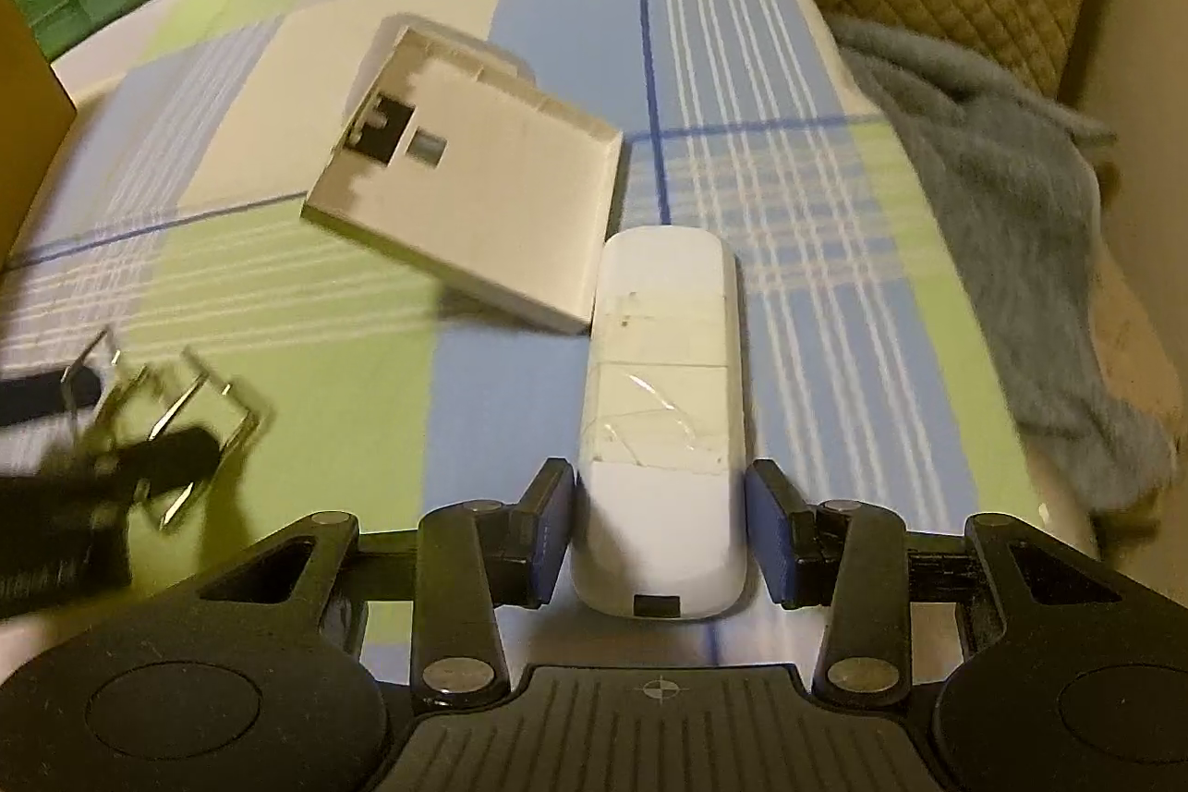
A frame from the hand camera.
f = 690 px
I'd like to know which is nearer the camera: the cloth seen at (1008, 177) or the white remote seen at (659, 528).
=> The white remote.
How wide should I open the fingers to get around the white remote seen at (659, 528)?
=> 3.5 cm.
